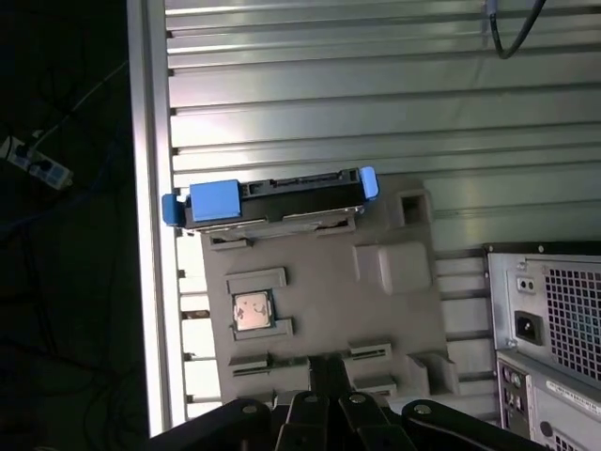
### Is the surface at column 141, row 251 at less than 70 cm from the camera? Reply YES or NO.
YES

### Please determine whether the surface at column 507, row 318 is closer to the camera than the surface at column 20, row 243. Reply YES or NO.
YES

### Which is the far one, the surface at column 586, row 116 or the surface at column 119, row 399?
The surface at column 119, row 399.

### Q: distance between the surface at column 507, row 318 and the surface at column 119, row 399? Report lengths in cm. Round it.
Roughly 119 cm.

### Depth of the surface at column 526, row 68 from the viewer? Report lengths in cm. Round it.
It's 37 cm away.

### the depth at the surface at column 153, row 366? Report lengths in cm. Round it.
That's 35 cm.

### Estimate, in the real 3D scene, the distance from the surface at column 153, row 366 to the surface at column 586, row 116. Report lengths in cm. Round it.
49 cm

